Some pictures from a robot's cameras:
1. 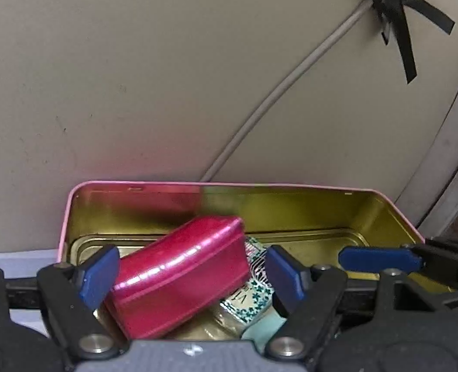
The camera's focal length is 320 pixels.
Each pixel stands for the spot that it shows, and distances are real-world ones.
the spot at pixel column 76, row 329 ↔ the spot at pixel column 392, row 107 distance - 33.2 centimetres
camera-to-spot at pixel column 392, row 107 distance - 29.8 centimetres
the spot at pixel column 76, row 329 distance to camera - 6.5 centimetres
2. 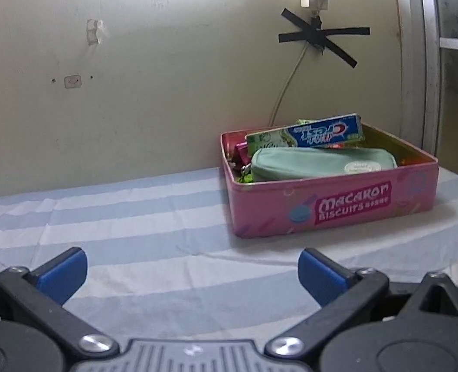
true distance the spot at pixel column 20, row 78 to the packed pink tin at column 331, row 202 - 57.7 centimetres
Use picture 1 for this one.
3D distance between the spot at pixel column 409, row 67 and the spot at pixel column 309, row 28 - 13.9 centimetres
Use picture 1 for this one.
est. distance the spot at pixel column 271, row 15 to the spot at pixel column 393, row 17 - 12.9 centimetres
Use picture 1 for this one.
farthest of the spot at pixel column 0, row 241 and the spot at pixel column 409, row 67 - The spot at pixel column 409, row 67
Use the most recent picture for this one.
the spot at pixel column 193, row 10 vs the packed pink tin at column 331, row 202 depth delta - 17.9 centimetres
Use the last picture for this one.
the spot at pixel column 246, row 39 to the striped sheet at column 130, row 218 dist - 37.9 centimetres
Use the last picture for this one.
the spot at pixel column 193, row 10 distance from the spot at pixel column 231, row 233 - 40.6 centimetres
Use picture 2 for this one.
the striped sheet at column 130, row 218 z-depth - 44.5 centimetres
